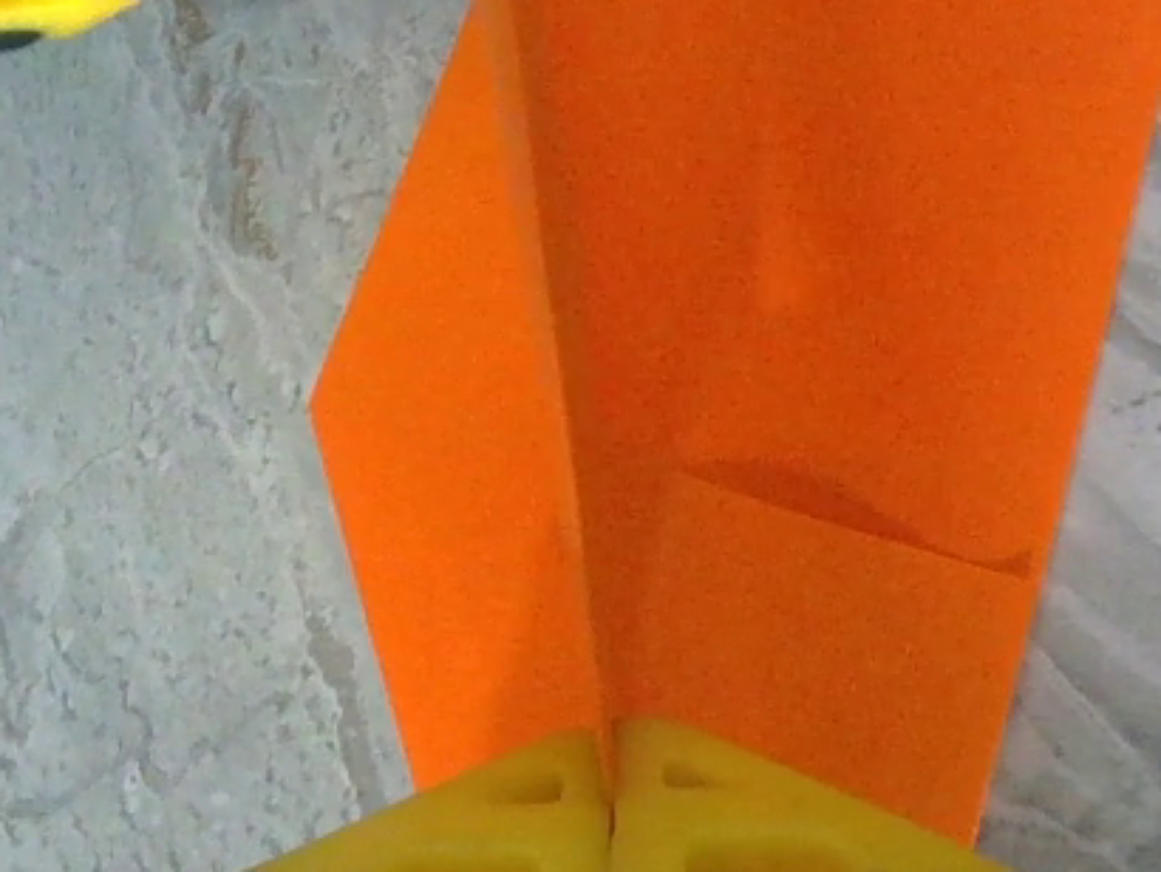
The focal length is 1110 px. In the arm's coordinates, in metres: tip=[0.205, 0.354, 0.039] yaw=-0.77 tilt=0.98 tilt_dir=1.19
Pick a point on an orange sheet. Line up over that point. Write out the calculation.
Orange sheet: pixel (698, 406)
Spot straight below the gripper: (716, 795)
Gap right in the image ~ 0.002 m
Gap up in the image ~ 0.040 m
Image right, in the arm's axes = (cos(yaw), sin(yaw)) = (cos(-0.77), sin(-0.77)) = (0.718, -0.696)
Image up, in the arm's axes = (-sin(yaw), cos(yaw)) = (0.696, 0.718)
Move = gap right * image right + gap up * image up = 0.002 * (0.718, -0.696) + 0.040 * (0.696, 0.718) = (0.029, 0.027) m
Goal = tip + move = (0.205, 0.354) + (0.029, 0.027) = (0.234, 0.381) m
Distance to move = sqrt(0.029**2 + 0.027**2) = 0.040 m
Lined up before moving (within 0.02 m)? 0.040 >= 0.02, so no
